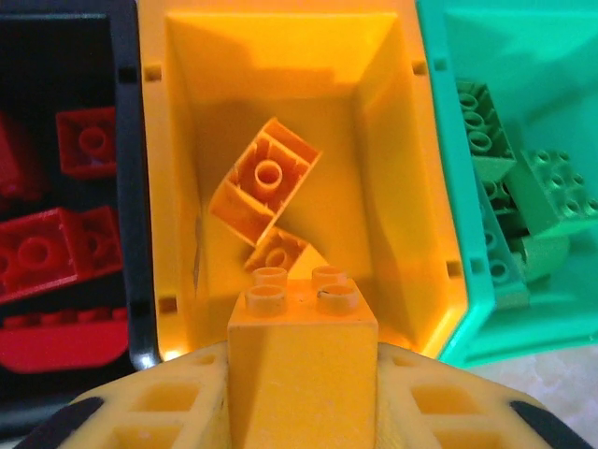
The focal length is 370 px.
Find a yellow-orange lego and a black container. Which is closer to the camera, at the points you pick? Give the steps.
Yellow-orange lego: at (304, 340), depth ≈ 7.2 cm
Black container: at (69, 51), depth ≈ 15.9 cm
Depths: 7.2 < 15.9
Closer to the camera: yellow-orange lego
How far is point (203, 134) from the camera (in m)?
0.217
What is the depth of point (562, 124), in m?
0.222
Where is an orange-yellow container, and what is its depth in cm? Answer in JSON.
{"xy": [333, 67], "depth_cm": 19.7}
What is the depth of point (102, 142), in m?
0.192
